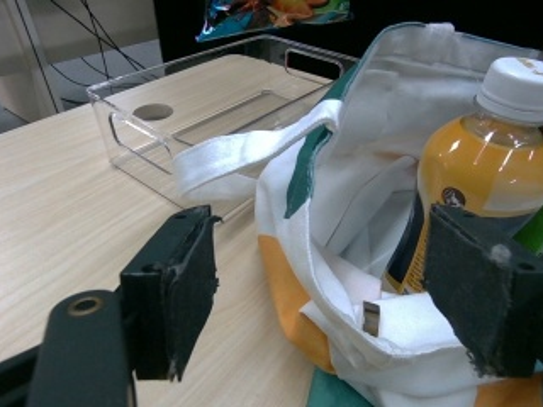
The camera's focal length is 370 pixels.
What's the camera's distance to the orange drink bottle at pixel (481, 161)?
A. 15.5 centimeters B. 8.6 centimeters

A. 15.5 centimeters

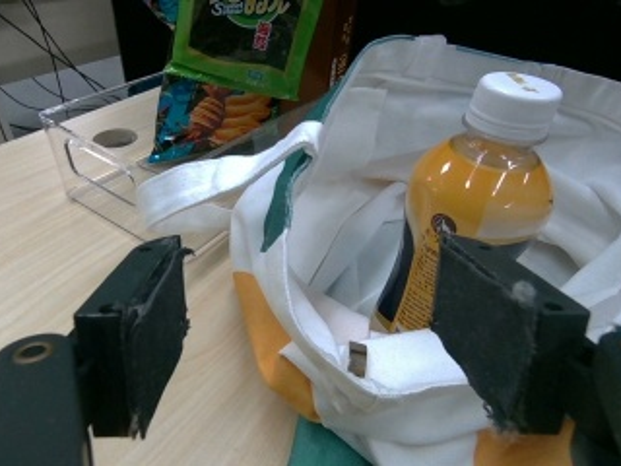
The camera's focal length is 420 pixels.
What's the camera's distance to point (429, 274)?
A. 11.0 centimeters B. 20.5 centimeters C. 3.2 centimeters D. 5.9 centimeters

B. 20.5 centimeters

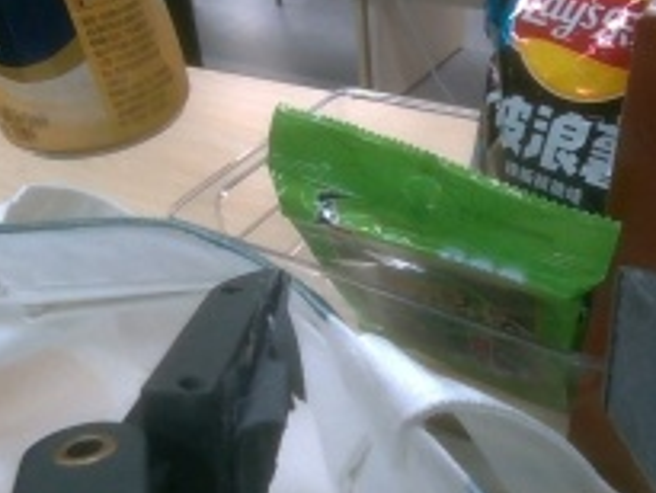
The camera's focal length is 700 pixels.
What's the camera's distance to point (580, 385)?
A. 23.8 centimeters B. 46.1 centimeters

A. 23.8 centimeters

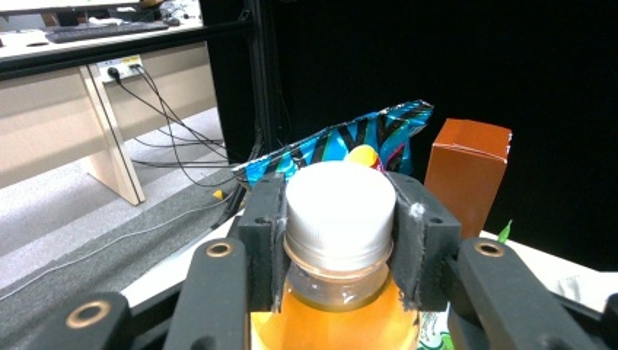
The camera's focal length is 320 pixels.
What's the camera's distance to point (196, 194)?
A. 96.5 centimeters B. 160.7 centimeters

B. 160.7 centimeters

